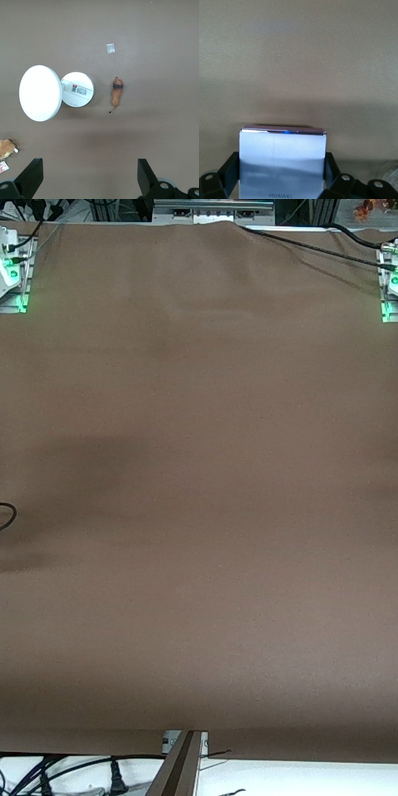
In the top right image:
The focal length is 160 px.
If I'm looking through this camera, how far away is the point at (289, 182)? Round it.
5 inches
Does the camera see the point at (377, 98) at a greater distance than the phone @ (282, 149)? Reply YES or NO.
YES
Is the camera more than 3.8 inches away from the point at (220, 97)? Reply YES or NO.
YES
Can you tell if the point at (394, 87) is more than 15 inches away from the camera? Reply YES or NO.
NO
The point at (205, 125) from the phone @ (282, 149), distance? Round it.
3 inches
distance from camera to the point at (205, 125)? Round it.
6 inches
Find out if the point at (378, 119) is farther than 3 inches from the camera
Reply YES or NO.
YES
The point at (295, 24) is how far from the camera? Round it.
6 inches
